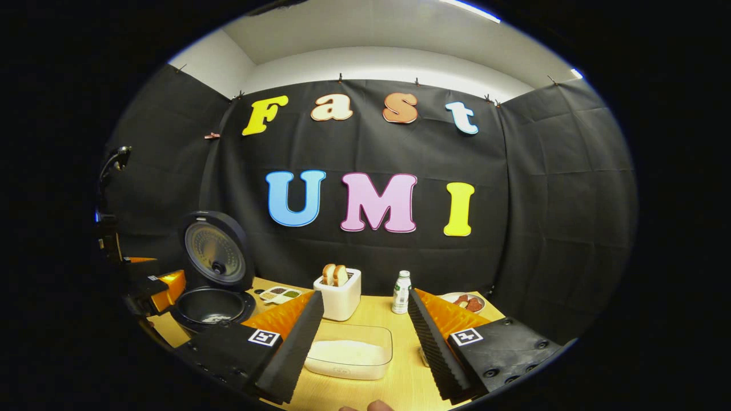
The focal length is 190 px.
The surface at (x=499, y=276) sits 0.805 meters from the camera.
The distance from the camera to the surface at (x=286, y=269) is 0.866 meters.
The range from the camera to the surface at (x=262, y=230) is 0.873 meters.
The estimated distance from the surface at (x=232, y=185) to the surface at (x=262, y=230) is 0.348 meters.
